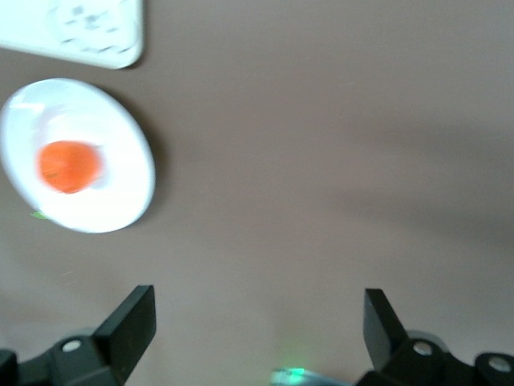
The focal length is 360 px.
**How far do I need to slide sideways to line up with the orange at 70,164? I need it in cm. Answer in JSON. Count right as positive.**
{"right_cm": -27.8}

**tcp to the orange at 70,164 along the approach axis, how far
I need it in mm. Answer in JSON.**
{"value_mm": 321}

